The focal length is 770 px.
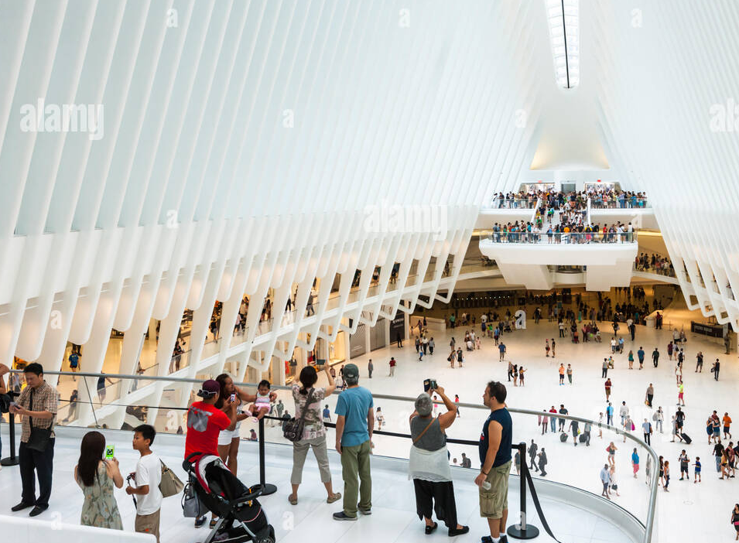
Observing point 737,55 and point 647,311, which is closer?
point 737,55

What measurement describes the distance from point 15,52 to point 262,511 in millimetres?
6971

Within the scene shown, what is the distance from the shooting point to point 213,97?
46.8 feet

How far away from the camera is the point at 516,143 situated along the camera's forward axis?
3986cm

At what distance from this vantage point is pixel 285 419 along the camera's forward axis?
20.9 ft

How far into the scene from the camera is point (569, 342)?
38.1 m

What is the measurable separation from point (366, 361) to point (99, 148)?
23.1 m

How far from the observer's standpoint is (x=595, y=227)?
109 feet

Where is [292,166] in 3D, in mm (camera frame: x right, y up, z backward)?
(-1801, 2451, -17950)

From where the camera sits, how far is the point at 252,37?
1420 centimetres

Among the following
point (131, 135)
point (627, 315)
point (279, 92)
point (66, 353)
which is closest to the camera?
point (131, 135)

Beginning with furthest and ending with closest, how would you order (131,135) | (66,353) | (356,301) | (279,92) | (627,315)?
(627,315) → (356,301) → (66,353) → (279,92) → (131,135)

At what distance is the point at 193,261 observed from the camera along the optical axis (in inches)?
635

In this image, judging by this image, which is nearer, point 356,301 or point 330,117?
point 330,117

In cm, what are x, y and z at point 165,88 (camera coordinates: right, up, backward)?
(-335, 301, -1270)

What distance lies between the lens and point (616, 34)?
2886cm

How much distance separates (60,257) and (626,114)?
2841 cm

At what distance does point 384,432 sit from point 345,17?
1276 cm

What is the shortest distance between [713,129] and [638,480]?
17.5 metres

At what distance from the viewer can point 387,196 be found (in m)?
24.2

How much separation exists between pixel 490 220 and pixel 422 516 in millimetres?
33830

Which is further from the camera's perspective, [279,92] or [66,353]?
[66,353]

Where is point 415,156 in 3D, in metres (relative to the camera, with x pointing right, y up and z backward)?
(1.53, 3.77, -25.03)
